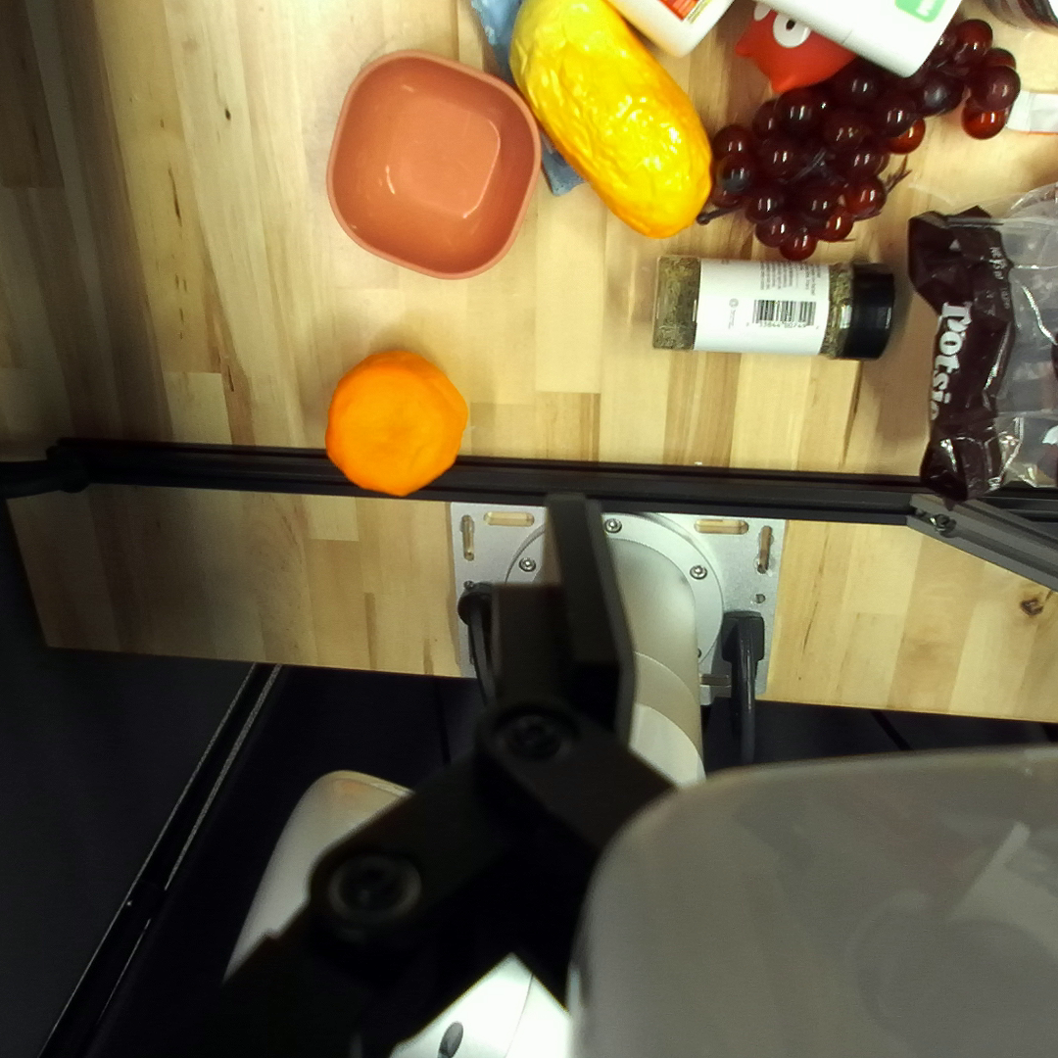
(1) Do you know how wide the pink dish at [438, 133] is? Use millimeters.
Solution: Maybe 95 millimetres.
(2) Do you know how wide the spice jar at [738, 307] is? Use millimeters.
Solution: Maybe 42 millimetres.
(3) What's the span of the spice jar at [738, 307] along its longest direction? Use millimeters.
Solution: I'd say 107 millimetres.
